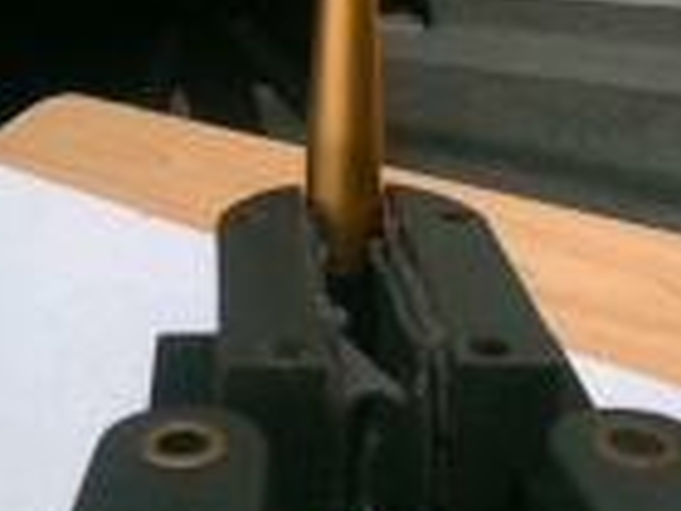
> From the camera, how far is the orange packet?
I can't tell, because I don't see any orange packet.
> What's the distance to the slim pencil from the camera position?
110 mm or so.
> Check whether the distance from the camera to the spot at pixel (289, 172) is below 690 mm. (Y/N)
Y
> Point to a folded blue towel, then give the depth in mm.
I can't spot any folded blue towel.
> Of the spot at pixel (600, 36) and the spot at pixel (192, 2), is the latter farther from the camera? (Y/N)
N
